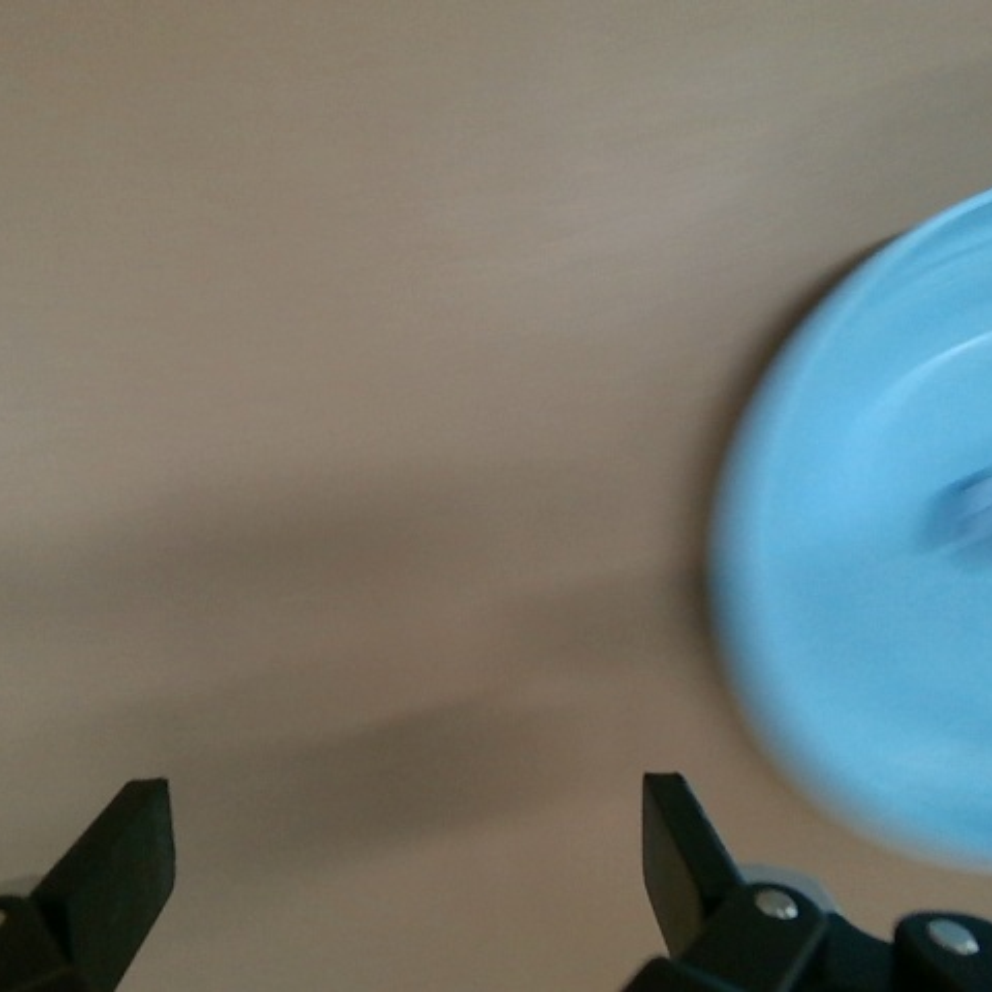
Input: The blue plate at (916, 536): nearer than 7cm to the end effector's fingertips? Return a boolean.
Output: false
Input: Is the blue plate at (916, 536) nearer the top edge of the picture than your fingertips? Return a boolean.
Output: true
